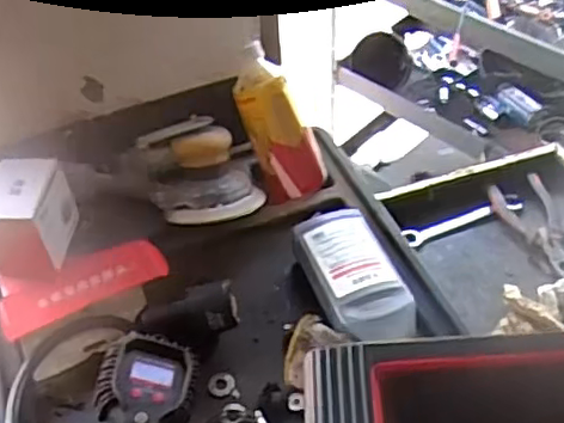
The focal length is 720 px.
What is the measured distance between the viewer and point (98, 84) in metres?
0.699

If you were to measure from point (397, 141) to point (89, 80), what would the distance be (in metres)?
1.133

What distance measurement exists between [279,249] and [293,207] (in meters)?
0.046

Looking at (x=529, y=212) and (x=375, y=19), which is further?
(x=375, y=19)

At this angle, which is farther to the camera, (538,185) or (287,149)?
(538,185)

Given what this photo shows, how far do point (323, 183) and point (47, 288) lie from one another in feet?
1.020

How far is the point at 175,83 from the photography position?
727 millimetres

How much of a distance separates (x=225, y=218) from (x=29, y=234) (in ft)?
0.626

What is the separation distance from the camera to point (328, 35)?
148.0 centimetres

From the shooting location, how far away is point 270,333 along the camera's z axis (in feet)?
2.261

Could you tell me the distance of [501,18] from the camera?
4.112 feet

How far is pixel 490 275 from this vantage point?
927mm

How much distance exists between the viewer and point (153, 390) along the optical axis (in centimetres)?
58.3

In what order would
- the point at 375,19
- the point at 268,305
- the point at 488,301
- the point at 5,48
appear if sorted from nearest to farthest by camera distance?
the point at 5,48 → the point at 268,305 → the point at 488,301 → the point at 375,19

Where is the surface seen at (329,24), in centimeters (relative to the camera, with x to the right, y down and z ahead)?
(9.6, -38.2, 147.2)

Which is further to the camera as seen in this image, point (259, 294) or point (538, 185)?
point (538, 185)

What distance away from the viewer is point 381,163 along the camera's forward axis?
1745 mm

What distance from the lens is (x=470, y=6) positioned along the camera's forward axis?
1.272m

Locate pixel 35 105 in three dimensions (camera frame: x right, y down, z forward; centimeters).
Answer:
(-23.4, -10.0, 68.0)

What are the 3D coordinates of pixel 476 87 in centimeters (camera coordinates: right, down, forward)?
(40.8, -26.0, 151.6)

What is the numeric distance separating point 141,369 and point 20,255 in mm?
149

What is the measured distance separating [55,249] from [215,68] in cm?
24.0

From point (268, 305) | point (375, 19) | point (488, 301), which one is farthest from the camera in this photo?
point (375, 19)
